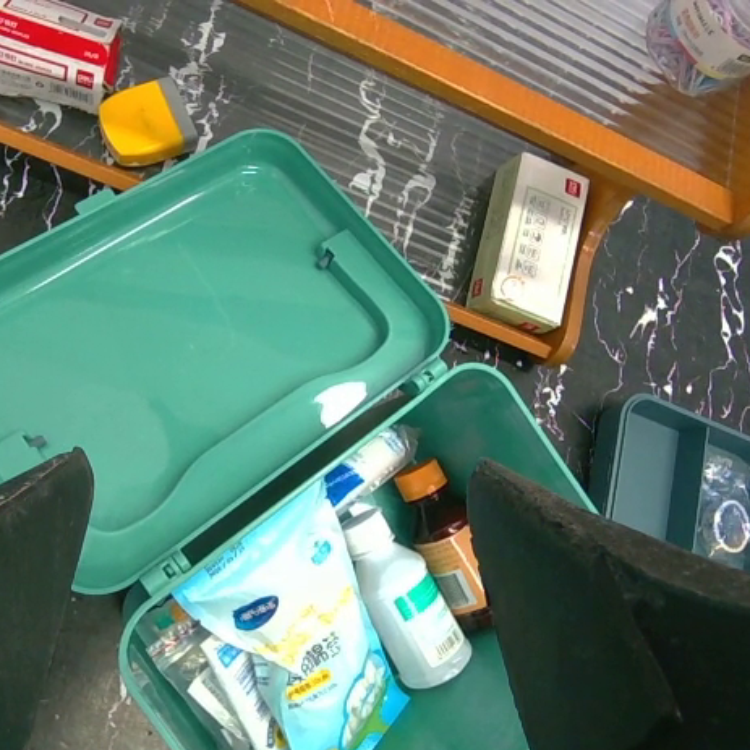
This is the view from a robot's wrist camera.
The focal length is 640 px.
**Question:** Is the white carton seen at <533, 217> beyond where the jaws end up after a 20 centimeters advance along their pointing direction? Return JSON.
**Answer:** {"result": true}

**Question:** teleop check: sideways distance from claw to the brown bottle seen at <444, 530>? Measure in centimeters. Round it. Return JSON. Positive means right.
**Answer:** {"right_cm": 10}

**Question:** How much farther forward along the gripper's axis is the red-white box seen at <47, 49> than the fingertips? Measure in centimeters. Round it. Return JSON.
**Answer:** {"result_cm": 30}

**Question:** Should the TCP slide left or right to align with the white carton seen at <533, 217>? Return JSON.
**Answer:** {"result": "right"}

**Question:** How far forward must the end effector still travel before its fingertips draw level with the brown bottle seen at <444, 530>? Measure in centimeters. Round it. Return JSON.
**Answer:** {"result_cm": 10}

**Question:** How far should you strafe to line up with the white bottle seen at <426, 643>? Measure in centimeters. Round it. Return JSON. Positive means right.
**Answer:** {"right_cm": 8}

